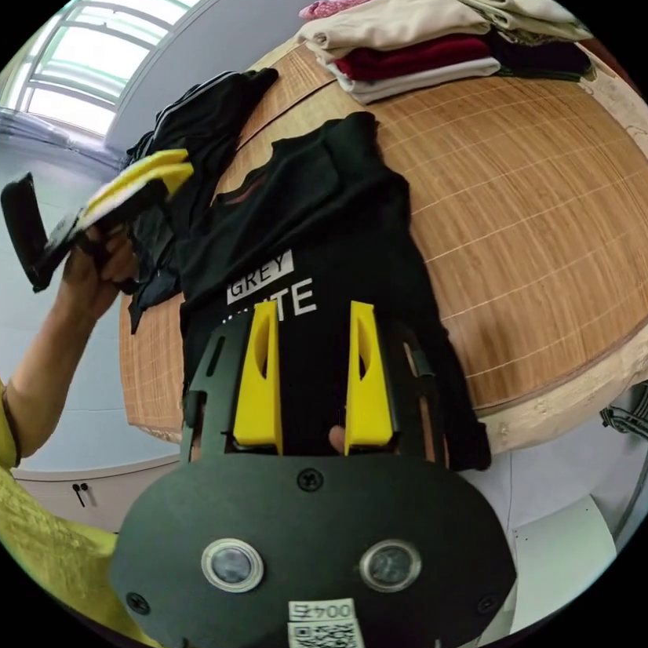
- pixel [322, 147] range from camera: 25.6 cm
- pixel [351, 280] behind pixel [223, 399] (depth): 17.1 cm
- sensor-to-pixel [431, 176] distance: 20.1 cm
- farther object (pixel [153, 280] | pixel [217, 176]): pixel [153, 280]
